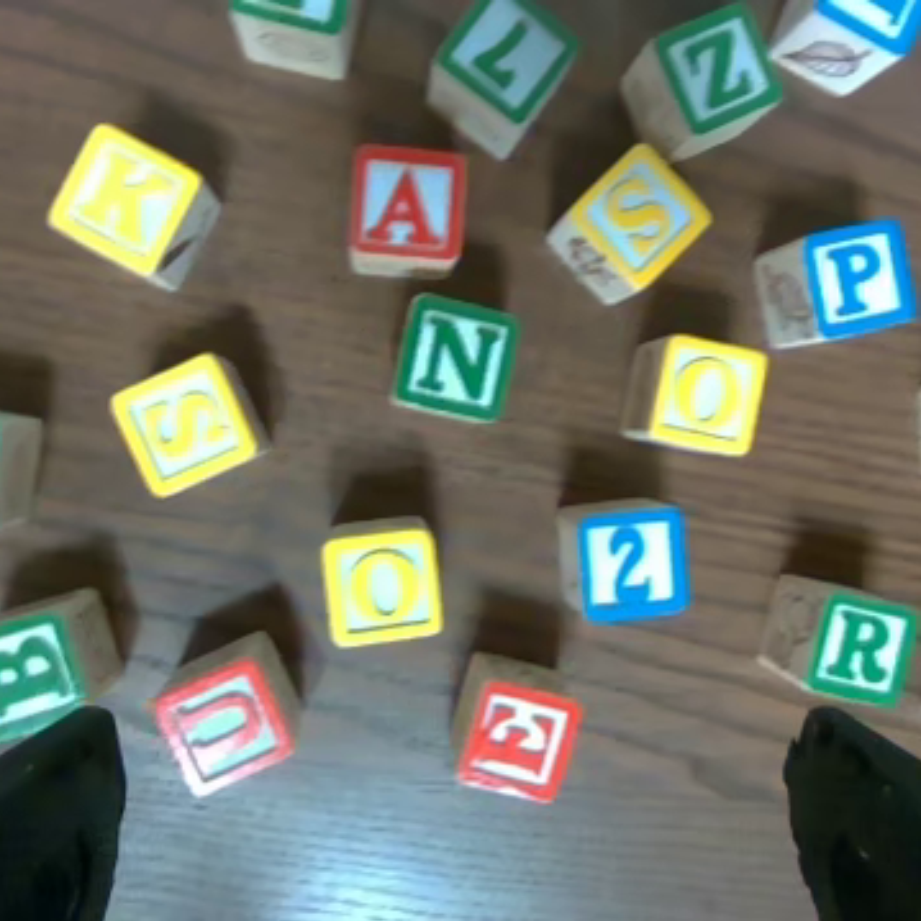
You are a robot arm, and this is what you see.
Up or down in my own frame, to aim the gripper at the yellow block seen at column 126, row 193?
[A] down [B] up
B
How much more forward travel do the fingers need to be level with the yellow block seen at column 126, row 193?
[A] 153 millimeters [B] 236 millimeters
A
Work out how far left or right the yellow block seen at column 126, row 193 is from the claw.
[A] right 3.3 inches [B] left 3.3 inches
B
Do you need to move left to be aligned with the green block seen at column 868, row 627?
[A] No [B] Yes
A
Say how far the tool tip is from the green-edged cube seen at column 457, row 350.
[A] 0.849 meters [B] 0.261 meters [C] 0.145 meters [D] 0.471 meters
C
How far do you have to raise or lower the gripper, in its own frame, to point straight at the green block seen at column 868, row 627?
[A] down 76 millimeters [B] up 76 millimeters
A
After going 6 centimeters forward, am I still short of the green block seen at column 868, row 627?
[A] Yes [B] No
A
